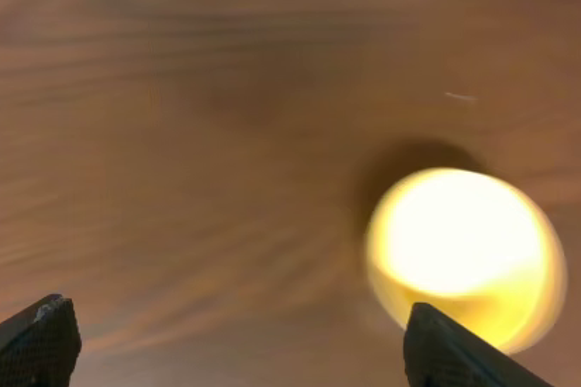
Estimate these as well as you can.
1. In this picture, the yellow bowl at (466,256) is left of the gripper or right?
right
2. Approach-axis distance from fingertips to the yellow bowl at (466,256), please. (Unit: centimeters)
21.1 cm
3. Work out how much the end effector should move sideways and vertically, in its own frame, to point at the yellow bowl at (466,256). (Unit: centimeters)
right by 17.1 cm, then down by 12.9 cm
